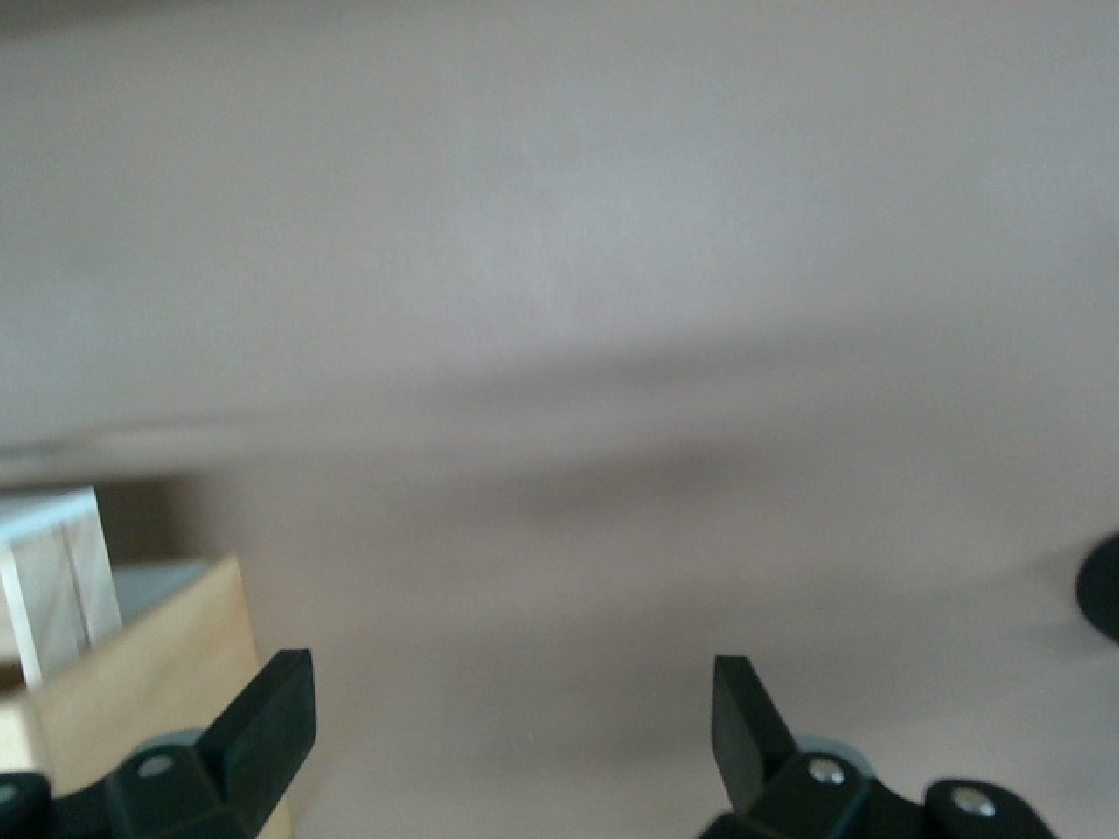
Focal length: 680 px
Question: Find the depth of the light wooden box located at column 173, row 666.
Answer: About 0.46 meters.

